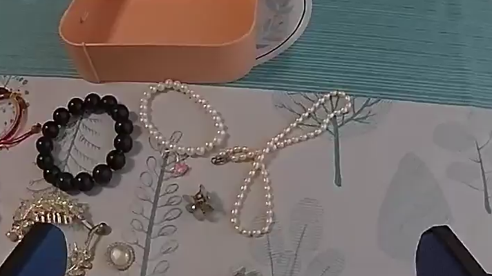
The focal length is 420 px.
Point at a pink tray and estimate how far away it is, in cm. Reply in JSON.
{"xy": [139, 20], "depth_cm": 42.4}
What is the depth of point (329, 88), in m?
0.357
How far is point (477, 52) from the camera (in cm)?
37.7
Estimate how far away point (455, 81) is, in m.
0.356
